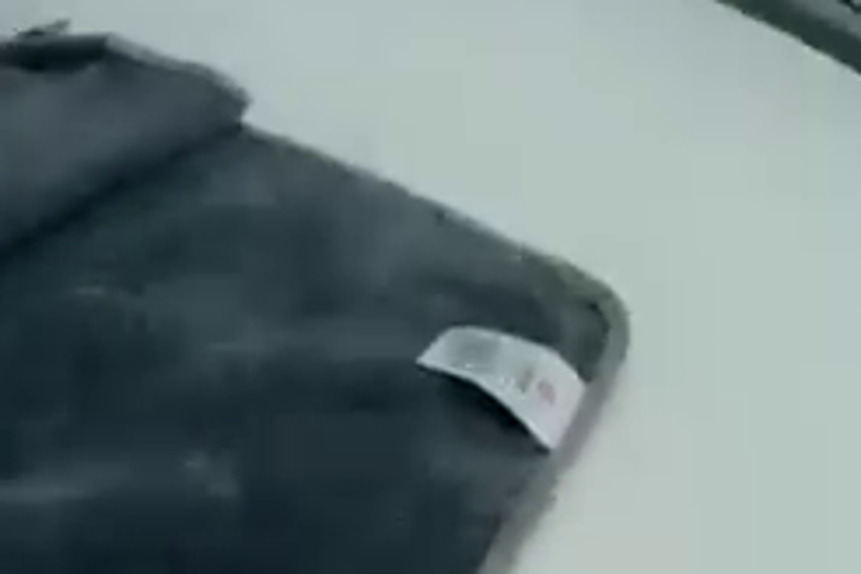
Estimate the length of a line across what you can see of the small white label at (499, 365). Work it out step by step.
Actual size ≈ 5.1 cm
Endpoints: (447, 330), (575, 416)
Size in pixels = √((575 − 447)² + (416 − 330)²) = 154 px
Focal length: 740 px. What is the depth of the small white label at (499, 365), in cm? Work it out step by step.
Depth = focal length × actual size / size in pixels = 740 × 5.1 / 154 = 24.5 cm
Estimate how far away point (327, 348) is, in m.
0.235
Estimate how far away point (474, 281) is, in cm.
26.7
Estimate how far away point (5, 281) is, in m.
0.242
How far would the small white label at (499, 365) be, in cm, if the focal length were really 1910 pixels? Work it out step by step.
Depth = focal length × actual size / size in pixels = 1910 × 5.1 / 154 = 63.3 cm
